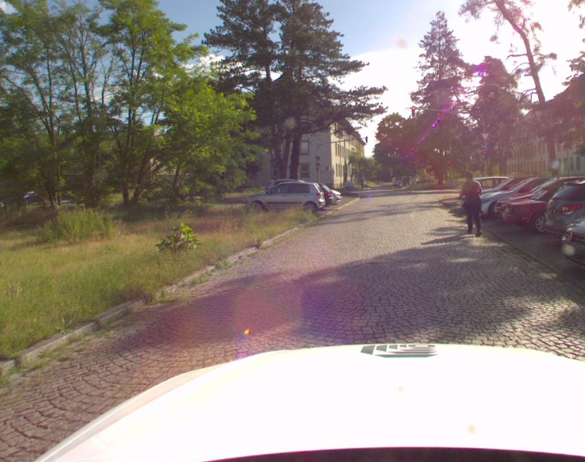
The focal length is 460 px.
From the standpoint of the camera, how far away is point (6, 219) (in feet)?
58.7

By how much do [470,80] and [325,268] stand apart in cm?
5570

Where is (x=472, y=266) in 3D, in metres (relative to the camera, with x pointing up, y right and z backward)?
(-0.62, 3.05, -7.33)

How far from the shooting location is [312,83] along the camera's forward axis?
4807cm

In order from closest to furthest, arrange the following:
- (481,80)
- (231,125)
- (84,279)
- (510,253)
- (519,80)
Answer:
(84,279)
(510,253)
(231,125)
(519,80)
(481,80)

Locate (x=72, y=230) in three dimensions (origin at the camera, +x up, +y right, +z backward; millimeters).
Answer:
(115, -5624, -13879)

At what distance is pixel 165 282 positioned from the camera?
7.67 m

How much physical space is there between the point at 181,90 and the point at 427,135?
46713mm

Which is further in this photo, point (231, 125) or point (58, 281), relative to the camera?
point (231, 125)

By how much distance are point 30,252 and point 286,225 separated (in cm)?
634

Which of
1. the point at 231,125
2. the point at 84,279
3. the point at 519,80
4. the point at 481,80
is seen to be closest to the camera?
the point at 84,279

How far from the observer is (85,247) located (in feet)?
41.1

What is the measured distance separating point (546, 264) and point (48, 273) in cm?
813

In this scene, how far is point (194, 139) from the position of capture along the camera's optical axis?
20.7 metres

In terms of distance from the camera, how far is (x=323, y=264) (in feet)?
27.8

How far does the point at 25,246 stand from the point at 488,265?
1108 centimetres

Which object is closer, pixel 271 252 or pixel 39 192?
pixel 271 252

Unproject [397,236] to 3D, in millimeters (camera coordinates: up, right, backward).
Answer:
(-166, 2737, -11374)

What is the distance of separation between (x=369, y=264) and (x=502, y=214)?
7839mm

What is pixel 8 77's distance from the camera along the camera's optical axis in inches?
849

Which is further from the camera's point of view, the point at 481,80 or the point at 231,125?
the point at 481,80

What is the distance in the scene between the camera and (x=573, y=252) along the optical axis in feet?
20.5

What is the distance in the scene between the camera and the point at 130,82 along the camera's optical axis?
844 inches
